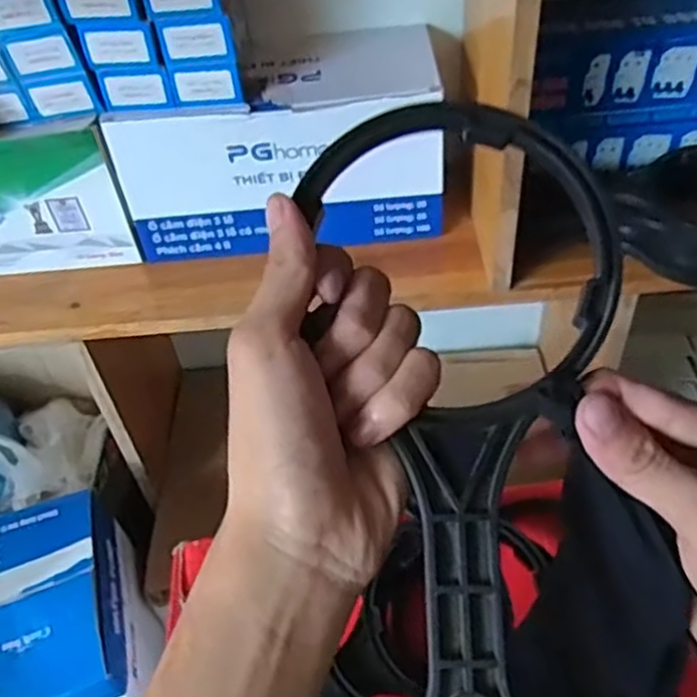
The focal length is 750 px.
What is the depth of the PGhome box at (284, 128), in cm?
69.1
